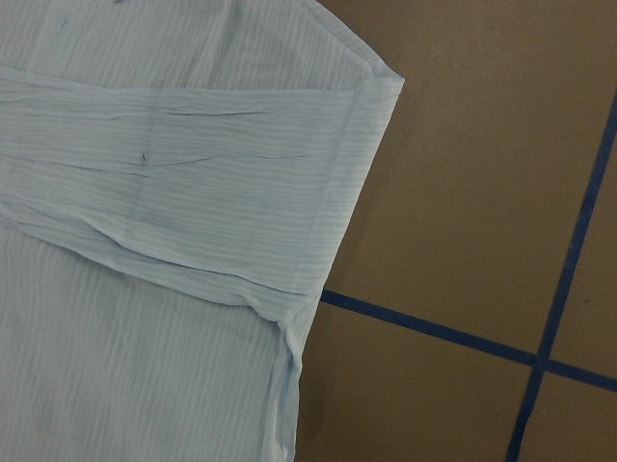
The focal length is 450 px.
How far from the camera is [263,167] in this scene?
34.4 cm

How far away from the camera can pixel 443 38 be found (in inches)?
13.91

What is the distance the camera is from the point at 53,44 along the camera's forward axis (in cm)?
34.2

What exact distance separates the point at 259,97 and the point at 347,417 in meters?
0.256

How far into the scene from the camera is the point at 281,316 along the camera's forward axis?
1.084 feet

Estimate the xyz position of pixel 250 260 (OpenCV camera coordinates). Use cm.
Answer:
(-4.5, 2.3, 33.9)

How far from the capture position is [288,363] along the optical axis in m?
0.330

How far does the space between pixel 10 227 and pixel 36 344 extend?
8.9cm

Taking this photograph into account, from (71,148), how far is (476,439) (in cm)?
38.3

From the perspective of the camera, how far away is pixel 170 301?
337 mm

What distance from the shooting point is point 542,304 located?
1.146 ft

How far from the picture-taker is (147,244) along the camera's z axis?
0.336 meters

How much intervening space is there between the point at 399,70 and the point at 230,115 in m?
0.137

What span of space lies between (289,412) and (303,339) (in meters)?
0.054

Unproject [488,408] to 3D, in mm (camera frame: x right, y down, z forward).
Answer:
(139, 139, 346)

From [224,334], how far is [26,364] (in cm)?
14.9

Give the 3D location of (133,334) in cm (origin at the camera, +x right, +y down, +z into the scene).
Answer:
(-13.3, 7.9, 33.5)

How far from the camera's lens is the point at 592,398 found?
1.144 feet
